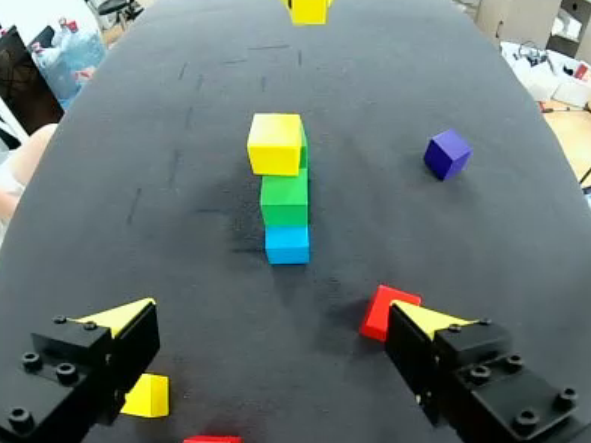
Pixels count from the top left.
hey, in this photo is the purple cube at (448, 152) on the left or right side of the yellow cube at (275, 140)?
right
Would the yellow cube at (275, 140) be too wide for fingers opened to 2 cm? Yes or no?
yes
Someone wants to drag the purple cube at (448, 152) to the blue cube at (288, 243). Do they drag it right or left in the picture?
left
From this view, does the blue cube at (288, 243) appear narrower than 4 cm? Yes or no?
yes
